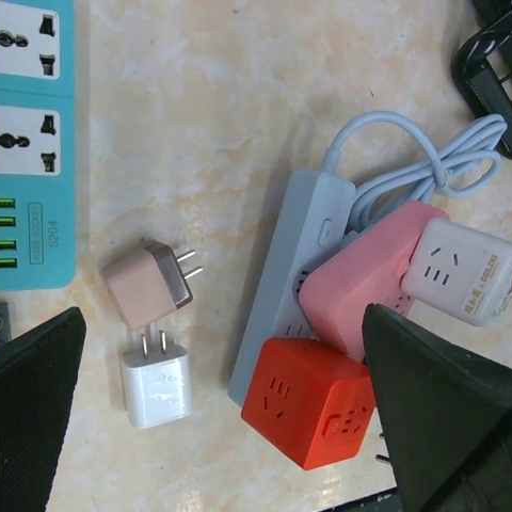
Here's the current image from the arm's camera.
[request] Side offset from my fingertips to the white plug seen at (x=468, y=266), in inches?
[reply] 6.0 in to the right
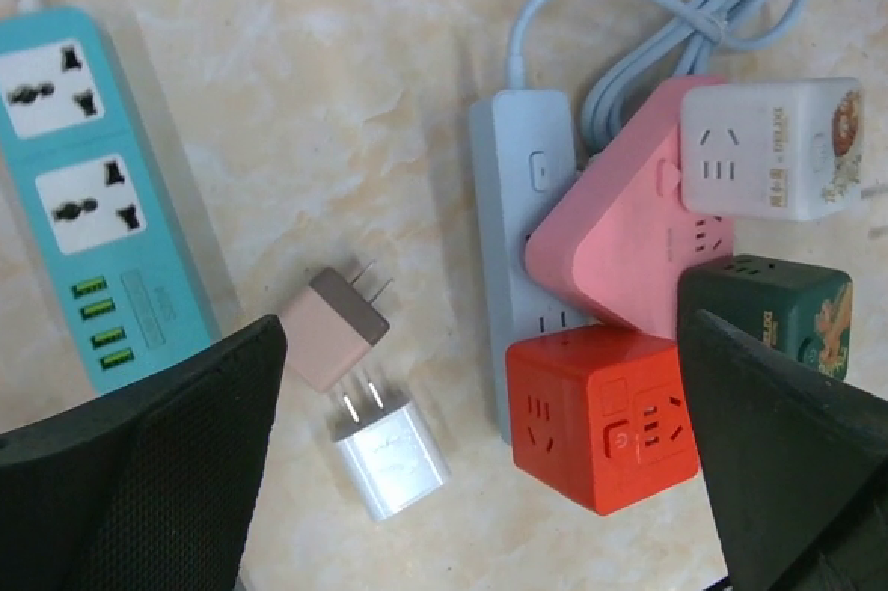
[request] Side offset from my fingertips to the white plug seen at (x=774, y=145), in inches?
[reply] 4.5 in to the right
